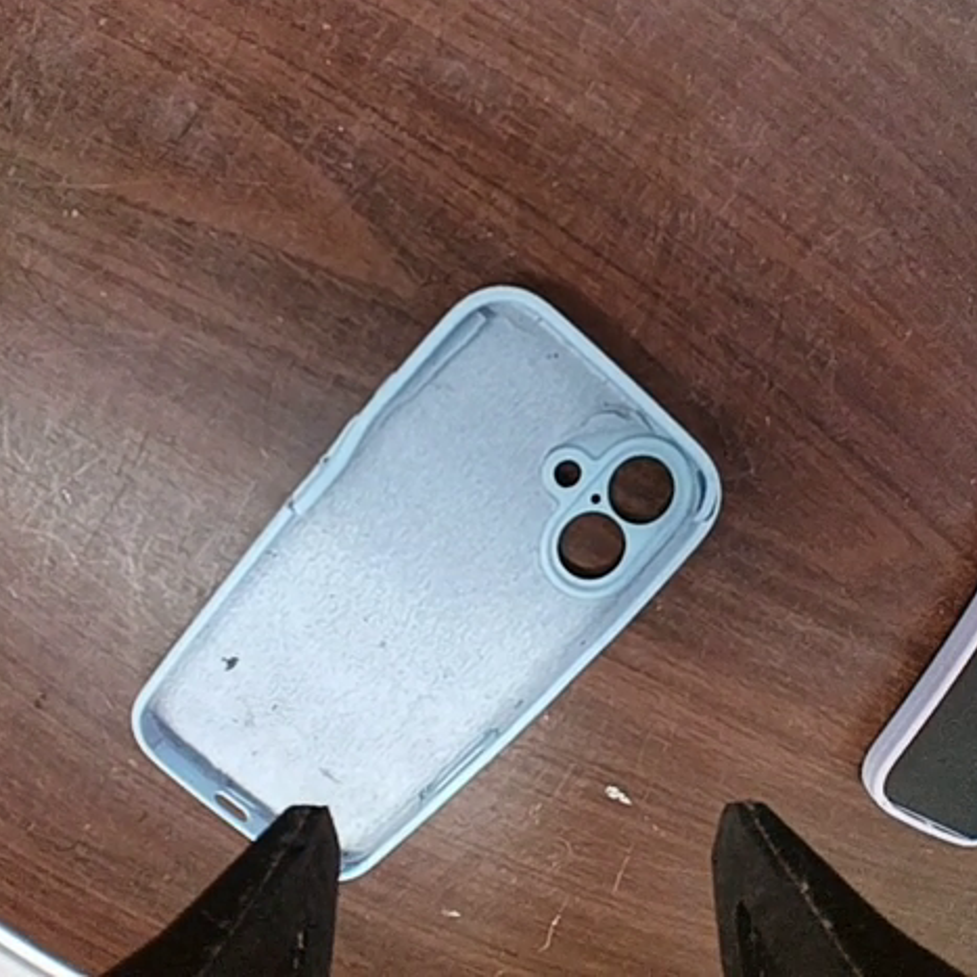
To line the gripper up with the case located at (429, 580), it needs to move 0.021 m to the left.
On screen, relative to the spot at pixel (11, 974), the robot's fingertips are higher.
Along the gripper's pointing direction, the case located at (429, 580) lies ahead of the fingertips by 0.077 m.
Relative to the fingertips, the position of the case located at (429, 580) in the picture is higher.
